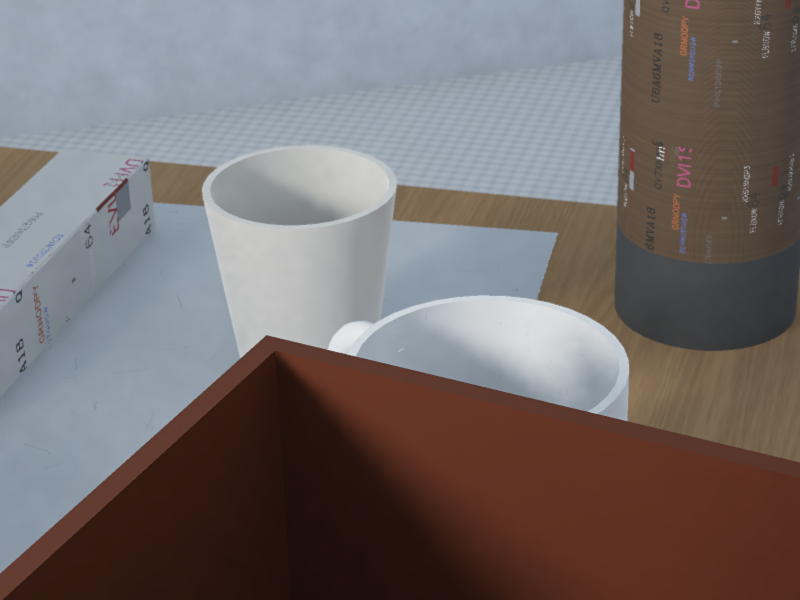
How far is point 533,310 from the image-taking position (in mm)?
654

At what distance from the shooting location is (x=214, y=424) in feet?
1.775

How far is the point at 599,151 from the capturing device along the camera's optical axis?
10.185ft

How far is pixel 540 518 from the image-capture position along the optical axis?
1.794 feet

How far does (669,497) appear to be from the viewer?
523 millimetres

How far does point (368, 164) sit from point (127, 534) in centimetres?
28.6

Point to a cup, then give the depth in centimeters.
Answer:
(301, 260), 72.3 centimeters

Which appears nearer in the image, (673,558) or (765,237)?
(673,558)

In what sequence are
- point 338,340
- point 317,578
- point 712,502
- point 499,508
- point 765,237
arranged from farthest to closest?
point 765,237 > point 338,340 > point 317,578 > point 499,508 > point 712,502

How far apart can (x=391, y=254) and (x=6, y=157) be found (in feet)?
0.736

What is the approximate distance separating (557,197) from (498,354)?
2.312 meters

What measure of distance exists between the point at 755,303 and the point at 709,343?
2.5cm

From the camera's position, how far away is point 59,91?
3.200 meters

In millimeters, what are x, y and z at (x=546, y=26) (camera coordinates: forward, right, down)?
(3386, 252, -471)

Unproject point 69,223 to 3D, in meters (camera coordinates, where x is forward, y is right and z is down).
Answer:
(0.830, -0.140, -0.032)

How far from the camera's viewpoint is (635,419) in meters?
0.752

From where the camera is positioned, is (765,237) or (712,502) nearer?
(712,502)

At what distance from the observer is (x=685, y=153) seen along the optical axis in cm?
75.8
